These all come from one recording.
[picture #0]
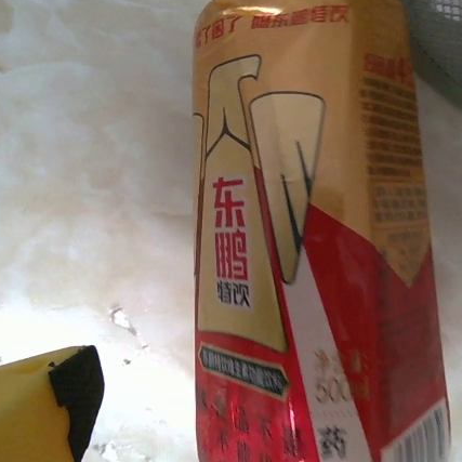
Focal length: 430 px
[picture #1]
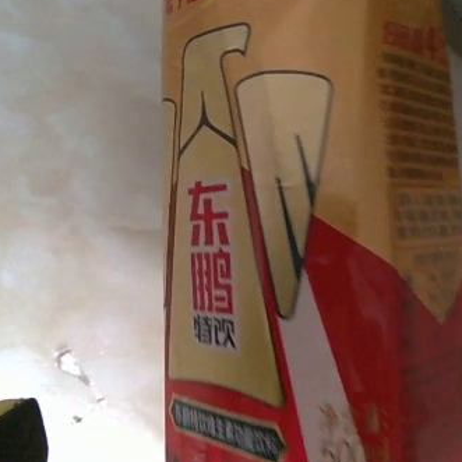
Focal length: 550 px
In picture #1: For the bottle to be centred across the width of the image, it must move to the left.
